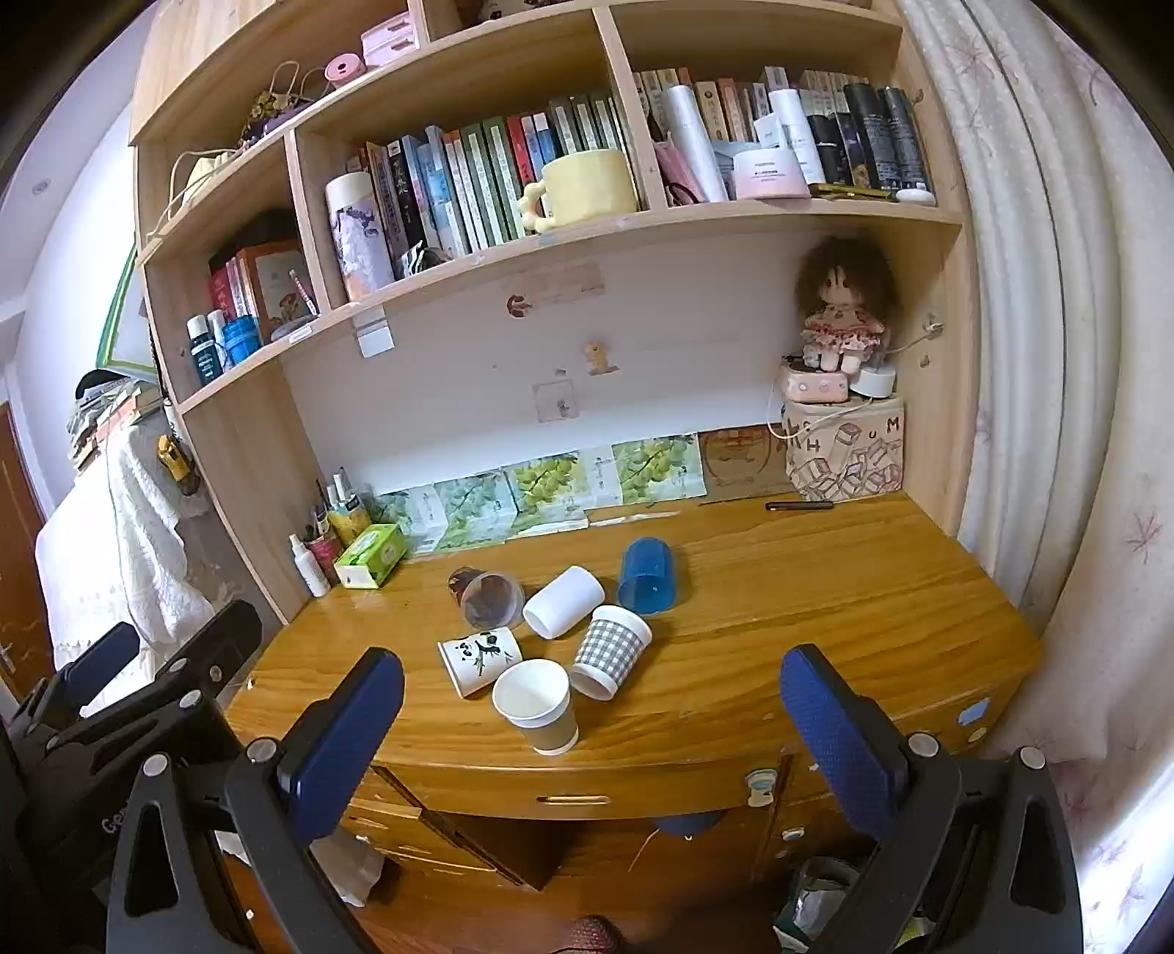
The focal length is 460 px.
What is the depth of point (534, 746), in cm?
41.7
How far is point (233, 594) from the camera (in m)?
0.644
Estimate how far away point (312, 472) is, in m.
0.840
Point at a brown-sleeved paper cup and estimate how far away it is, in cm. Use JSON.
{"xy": [536, 705], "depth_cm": 38.4}
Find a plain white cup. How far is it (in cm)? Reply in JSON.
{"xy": [564, 602], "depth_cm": 54.5}
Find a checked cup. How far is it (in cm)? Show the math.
Location: (610, 650)
Endpoints: (590, 698), (629, 611)
Size in the image = √((629 - 590)² + (698 - 611)²) = 95 px
Actual size ≈ 10.1 cm
Distance from the camera = focal length × actual size / size in the image = 460 × 10.1 / 95 = 48.9 cm
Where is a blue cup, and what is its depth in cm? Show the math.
Location: (646, 574)
Endpoints: (619, 576), (676, 576)
Size in the image = 676 - 619 = 57 px
Actual size ≈ 7.0 cm
Distance from the camera = focal length × actual size / size in the image = 460 × 7.0 / 57 = 56.5 cm
